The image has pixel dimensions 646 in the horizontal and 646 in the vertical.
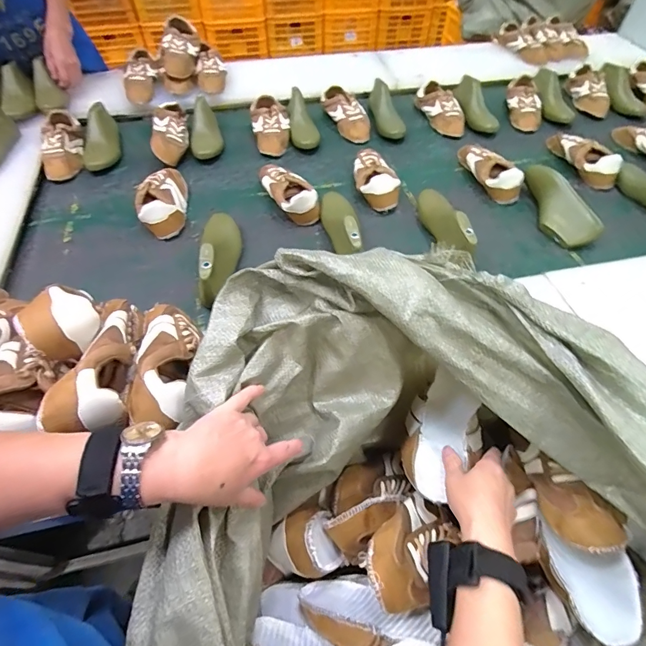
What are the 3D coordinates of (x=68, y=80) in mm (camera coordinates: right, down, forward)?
(-686, -653, 1058)

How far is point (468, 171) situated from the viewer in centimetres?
103.3

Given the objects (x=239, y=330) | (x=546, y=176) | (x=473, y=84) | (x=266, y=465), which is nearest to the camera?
(x=266, y=465)

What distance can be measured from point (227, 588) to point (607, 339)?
45.8 centimetres

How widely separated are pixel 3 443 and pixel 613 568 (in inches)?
22.02

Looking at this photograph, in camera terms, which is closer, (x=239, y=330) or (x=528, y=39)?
(x=239, y=330)

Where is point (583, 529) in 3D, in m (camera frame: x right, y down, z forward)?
(0.267, 0.212, 0.402)

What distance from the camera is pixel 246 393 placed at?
0.388 metres

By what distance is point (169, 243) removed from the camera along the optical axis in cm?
85.7

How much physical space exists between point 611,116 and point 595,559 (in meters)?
1.372

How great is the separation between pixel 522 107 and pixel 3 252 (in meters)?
1.421

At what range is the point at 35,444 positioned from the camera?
280 millimetres

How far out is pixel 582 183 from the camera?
3.340ft

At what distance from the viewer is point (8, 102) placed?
1031 mm

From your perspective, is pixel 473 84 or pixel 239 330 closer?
pixel 239 330

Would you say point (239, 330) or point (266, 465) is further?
point (239, 330)

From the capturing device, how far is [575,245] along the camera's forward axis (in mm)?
865

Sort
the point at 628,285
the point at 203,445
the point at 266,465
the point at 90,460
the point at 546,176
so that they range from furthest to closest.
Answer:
1. the point at 546,176
2. the point at 628,285
3. the point at 266,465
4. the point at 203,445
5. the point at 90,460

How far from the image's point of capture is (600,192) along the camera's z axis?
1.000 m

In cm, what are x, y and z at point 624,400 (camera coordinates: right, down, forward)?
(25.4, 6.5, 33.1)

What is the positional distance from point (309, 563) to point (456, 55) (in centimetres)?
159.9

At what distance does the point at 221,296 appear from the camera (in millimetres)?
414

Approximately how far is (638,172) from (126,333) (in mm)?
1190
